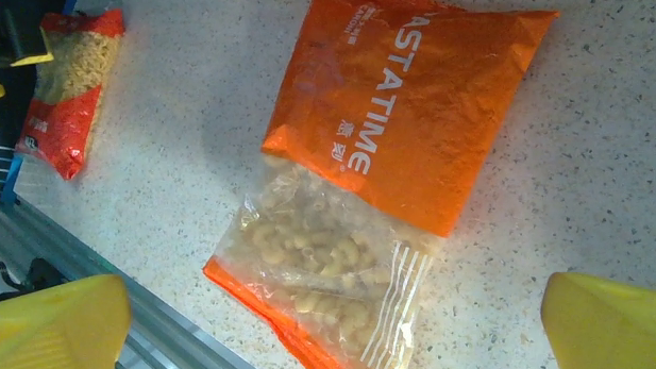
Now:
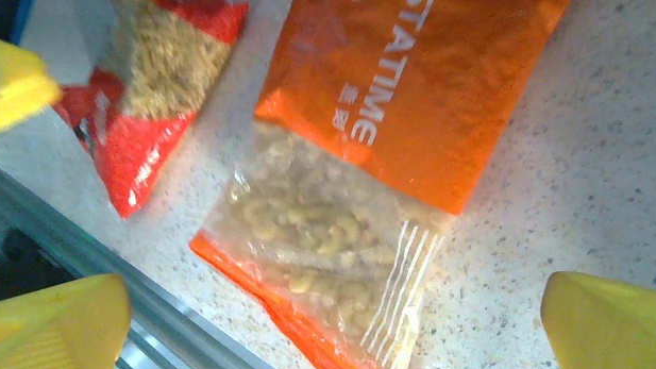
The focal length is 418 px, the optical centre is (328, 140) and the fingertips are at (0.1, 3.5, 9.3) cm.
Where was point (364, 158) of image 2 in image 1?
[360, 186]
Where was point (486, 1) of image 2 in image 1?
[465, 44]
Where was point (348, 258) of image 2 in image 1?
[348, 279]
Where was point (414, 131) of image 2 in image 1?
[404, 161]
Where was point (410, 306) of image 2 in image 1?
[405, 323]
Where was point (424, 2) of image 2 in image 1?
[410, 46]
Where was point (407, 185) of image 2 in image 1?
[399, 210]
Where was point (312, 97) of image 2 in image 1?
[313, 132]
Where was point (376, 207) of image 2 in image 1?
[373, 231]
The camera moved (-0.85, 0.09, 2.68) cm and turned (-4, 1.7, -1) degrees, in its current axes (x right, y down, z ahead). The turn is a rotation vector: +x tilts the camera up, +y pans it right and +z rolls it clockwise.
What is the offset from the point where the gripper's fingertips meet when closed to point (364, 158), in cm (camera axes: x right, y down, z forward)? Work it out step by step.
Same point in image 1: (360, 186)
Lens distortion: small
Corrected for the turn = (360, 186) rotated by (4, -1.7, 1) degrees = (347, 157)
Parallax in x = 347 - 364 = -17 px
Pixels from centre = 347 - 328 = 19 px
Depth = (focal length * move right - pixels from centre * move ahead) / parallax = (418 * (-0.85) - 19 * 2.68) / (-17) = (-355.3 - 50.92) / (-17) = -406.22 / (-17) = 23.9 cm
Right of the camera = (x - centre x) * depth / focal length = (364 - 328) * 23.9 / 418 = 2.1 cm
Down from the camera = (y - centre y) * depth / focal length = (158 - 140) * 23.9 / 418 = 1.0 cm
From the fingertips = (right, down, depth) - fingertips = (2.1, 1.0, 23.9) - (0.1, 3.5, 9.3) = (2.0, -2.5, 14.6) cm
Between the fingers? no
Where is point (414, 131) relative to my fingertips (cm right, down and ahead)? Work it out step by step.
Same point in image 1: (404, 161)
Lens distortion: small
Corrected for the turn = (404, 161) rotated by (4, -1.7, 1) degrees = (391, 133)
Parallax in x = 391 - 414 = -23 px
Pixels from centre = 391 - 328 = 63 px
Depth = (focal length * move right - pixels from centre * move ahead) / parallax = (418 * (-0.85) - 63 * 2.68) / (-23) = (-355.3 - 168.84) / (-23) = -524.14 / (-23) = 22.8 cm
Right of the camera = (x - centre x) * depth / focal length = (414 - 328) * 22.8 / 418 = 4.7 cm
Down from the camera = (y - centre y) * depth / focal length = (131 - 140) * 22.8 / 418 = -0.5 cm
From the fingertips = (right, down, depth) - fingertips = (4.7, -0.5, 22.8) - (0.1, 3.5, 9.3) = (4.6, -4.0, 13.5) cm
Between the fingers? no
